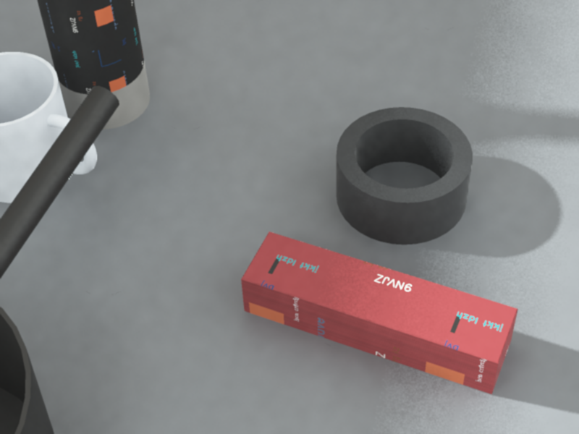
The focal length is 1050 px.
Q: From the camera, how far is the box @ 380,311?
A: 72 cm
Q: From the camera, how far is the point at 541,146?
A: 88 cm
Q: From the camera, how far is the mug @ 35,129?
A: 80 cm
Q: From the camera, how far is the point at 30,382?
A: 60 cm
